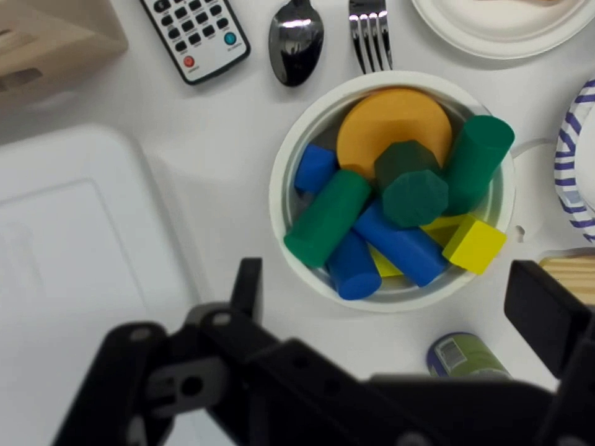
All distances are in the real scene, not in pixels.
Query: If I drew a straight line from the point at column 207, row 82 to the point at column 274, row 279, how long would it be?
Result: 15.5 cm
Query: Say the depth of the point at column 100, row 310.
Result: 23.8 cm
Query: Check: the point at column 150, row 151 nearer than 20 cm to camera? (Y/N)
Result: N
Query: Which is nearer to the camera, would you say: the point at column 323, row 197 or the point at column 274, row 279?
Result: The point at column 323, row 197
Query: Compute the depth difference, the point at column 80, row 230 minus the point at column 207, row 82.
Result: -9.6 cm
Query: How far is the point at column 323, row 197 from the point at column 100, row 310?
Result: 14.1 cm
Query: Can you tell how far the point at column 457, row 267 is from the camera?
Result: 30.4 cm
